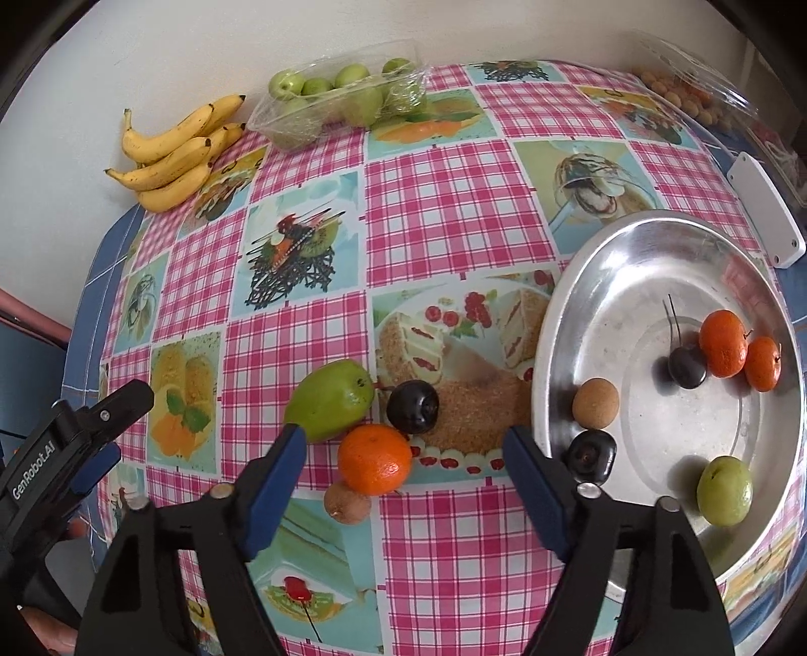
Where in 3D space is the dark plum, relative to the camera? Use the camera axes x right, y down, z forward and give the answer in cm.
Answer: (0.5, 3.0, 15.2)
